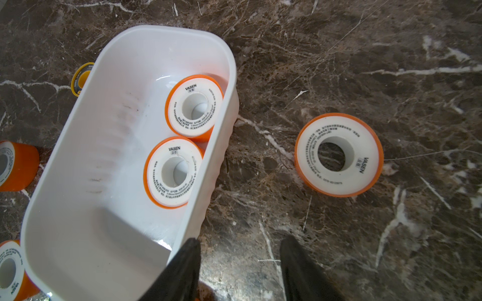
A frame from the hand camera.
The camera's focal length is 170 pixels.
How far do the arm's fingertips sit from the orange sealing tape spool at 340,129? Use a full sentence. Measured at the fingertips, my distance to the orange sealing tape spool at 340,129 is 13.0 centimetres.
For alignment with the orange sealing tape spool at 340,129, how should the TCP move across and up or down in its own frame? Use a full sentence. To center the orange sealing tape spool at 340,129 on the tool axis, the gripper moves 9.2 centimetres to the right and 3.4 centimetres up.
